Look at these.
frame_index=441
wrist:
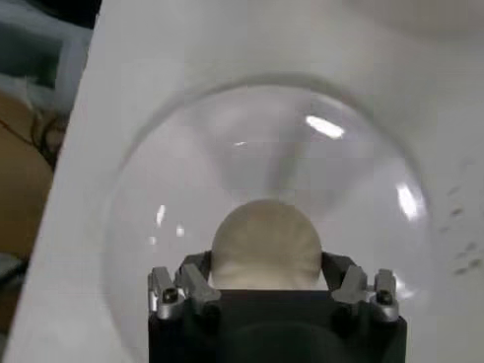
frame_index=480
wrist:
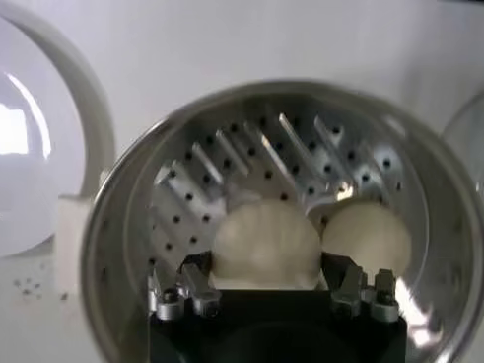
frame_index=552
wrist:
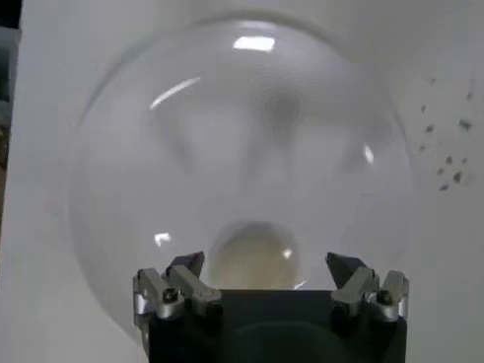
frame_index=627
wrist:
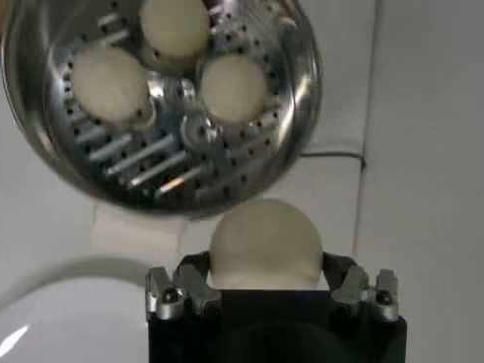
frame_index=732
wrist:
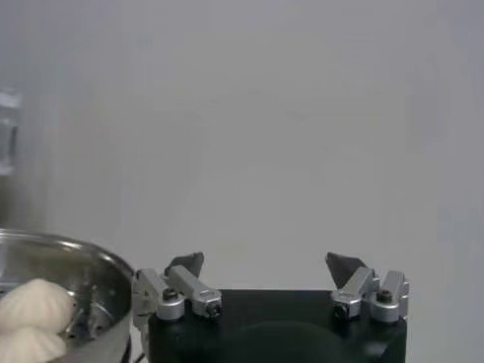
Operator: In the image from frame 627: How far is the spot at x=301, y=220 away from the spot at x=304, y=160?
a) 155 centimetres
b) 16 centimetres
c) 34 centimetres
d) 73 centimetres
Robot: c
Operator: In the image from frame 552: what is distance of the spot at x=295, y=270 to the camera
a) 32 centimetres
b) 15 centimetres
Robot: a
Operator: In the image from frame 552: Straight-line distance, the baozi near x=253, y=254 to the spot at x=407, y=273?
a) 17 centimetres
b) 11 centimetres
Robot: a
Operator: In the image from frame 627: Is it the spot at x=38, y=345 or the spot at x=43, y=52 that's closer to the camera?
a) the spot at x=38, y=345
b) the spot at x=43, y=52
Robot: b
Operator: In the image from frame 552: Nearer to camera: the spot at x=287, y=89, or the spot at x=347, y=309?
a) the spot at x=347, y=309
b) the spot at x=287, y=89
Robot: a
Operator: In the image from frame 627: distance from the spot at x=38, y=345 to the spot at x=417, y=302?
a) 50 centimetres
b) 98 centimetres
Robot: a
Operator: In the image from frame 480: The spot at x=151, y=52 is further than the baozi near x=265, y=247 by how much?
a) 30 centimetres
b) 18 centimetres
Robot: b
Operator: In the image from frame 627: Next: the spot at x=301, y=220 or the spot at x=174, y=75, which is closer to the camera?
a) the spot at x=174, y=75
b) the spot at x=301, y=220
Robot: b
